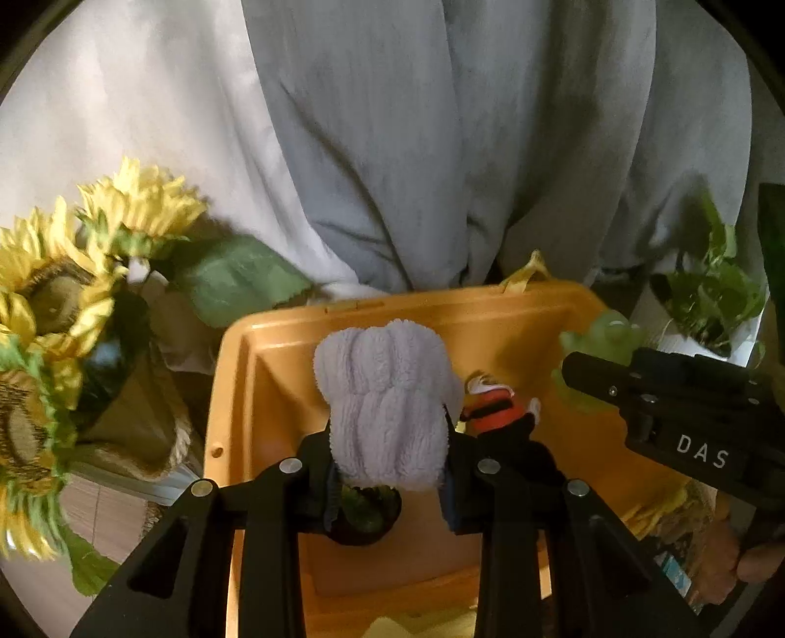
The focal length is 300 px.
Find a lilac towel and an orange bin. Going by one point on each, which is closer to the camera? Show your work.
Lilac towel: at (388, 403), depth ≈ 8.7 cm
Orange bin: at (491, 314), depth ≈ 21.4 cm
Comparison: 8.7 < 21.4
Closer to the camera: lilac towel
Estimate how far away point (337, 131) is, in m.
0.185
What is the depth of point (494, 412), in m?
0.208
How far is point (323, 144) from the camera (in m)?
0.219
